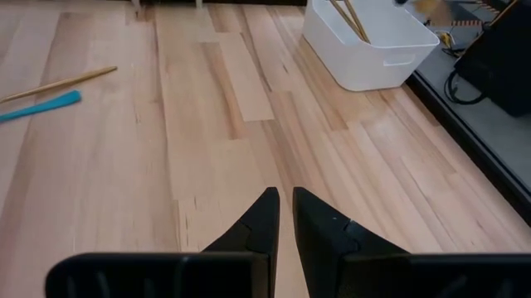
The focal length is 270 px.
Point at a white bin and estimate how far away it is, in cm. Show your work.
Location: (367, 66)
Opposite edges: (310, 45), (436, 45)
Span in the image = 436 - 310 = 126 px
Physical span ~ 18.6 cm
Depth = focal length * physical span / span in the image = 270 * 18.6 / 126 = 39.9 cm
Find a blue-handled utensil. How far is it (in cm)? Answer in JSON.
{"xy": [70, 98], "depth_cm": 31.3}
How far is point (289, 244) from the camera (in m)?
0.252
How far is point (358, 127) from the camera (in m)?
0.365
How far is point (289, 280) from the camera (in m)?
0.233
